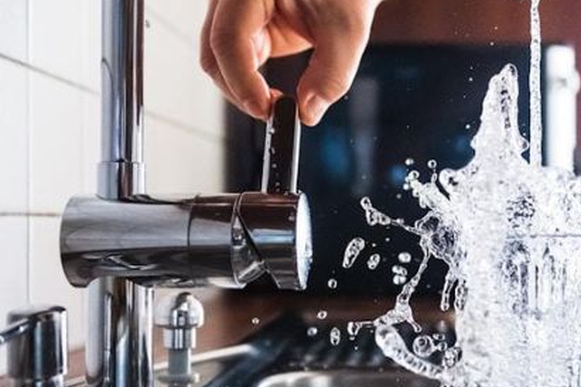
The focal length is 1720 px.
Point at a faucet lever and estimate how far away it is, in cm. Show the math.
Pixel: (282, 149)
Opposite edges: (277, 192), (286, 96)
Apparent span = sqrt((286 - 277)^2 + (192 - 96)^2) = 96 px
Real span ≈ 5.4 cm
Distance = focal length * real span / apparent span = 1720 * 5.4 / 96 = 96.8 cm
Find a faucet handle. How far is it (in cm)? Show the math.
Pixel: (280, 204)
Opposite edges: (279, 98), (280, 288)
Apparent span = sqrt((280 - 279)^2 + (288 - 98)^2) = 190 px
Real span ≈ 9.9 cm
Distance = focal length * real span / apparent span = 1720 * 9.9 / 190 = 89.6 cm
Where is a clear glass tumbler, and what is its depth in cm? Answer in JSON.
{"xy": [533, 332], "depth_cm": 95.7}
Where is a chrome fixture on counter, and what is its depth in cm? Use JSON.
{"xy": [228, 223], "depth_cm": 88.6}
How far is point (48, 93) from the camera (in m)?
1.104
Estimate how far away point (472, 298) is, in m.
0.976
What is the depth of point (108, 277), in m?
0.916
